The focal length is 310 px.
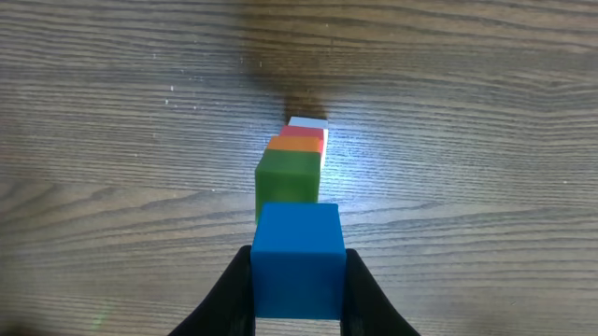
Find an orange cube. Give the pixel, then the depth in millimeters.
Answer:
(297, 144), 156 millimeters

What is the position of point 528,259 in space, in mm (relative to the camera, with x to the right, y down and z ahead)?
(189, 73, 249)

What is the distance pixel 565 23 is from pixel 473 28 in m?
0.055

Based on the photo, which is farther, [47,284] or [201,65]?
[47,284]

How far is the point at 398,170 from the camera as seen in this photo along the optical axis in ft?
0.745

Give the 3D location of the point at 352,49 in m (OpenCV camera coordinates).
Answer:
(0.036, -0.080, 0.198)

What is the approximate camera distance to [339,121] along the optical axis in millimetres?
216

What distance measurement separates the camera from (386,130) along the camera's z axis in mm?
216

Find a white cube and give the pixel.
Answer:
[308,122]

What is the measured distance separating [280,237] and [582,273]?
296 millimetres

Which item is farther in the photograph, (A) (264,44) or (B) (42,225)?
(B) (42,225)

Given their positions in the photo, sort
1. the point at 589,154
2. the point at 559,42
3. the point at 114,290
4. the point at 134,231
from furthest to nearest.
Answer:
1. the point at 114,290
2. the point at 134,231
3. the point at 589,154
4. the point at 559,42

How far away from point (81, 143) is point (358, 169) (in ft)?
0.699

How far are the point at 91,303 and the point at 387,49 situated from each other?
349mm

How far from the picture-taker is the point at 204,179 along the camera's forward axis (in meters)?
0.240

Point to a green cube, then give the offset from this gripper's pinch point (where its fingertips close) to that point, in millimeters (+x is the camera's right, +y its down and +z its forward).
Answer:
[288, 177], offset (-4, -28, 26)

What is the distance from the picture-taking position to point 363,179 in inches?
9.10

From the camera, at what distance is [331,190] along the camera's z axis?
0.776 ft

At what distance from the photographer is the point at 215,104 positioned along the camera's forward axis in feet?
0.712

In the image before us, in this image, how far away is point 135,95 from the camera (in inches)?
8.60

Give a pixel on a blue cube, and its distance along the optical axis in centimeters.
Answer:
(297, 245), 8.5 centimeters
